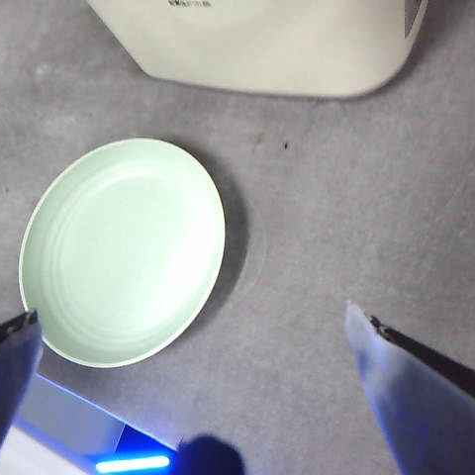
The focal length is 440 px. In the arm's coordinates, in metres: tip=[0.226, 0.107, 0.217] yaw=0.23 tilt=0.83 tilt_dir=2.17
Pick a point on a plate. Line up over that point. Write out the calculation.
Plate: pixel (121, 247)
Going straight down, the gripper lands at: (301, 378)
Gap right in the picture ≈ -0.148 m
Gap up in the picture ≈ 0.113 m
Picture right, in the arm's axes = (cos(yaw), sin(yaw)) = (cos(0.23), sin(0.23)) = (0.974, 0.228)
Picture up, in the arm's axes = (-sin(yaw), cos(yaw)) = (-0.228, 0.974)
Move = gap right · picture right + gap up · picture up = -0.148 · (0.974, 0.228) + 0.113 · (-0.228, 0.974) = (-0.170, 0.076) m
Goal = tip + move = (0.226, 0.107) + (-0.170, 0.076) = (0.056, 0.183) m
Distance to move = √((-0.170)² + 0.076²) = 0.186 m
Lined up before moving (within 0.02 m)? 0.186 ≥ 0.02, so no
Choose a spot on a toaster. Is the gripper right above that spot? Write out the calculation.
Toaster: pixel (271, 49)
Going straight down, the gripper lands at: (301, 378)
Gap right in the picture ≈ 0.008 m, ignoring height (the point only appears left of the landing spot because of the viewpoint)
Gap up in the picture ≈ 0.213 m
Picture right, in the arm's axes = (cos(yaw), sin(yaw)) = (cos(0.23), sin(0.23)) = (0.974, 0.228)
Picture up, in the arm's axes = (-sin(yaw), cos(yaw)) = (-0.228, 0.974)
Move = gap right · picture right + gap up · picture up = 0.008 · (0.974, 0.228) + 0.213 · (-0.228, 0.974) = (-0.041, 0.209) m
Goal = tip + move = (0.226, 0.107) + (-0.041, 0.209) = (0.185, 0.316) m
Distance to move = √((-0.041)² + 0.209²) = 0.213 m
Lined up (within 0.02 m)? 0.213 ≥ 0.02, so no
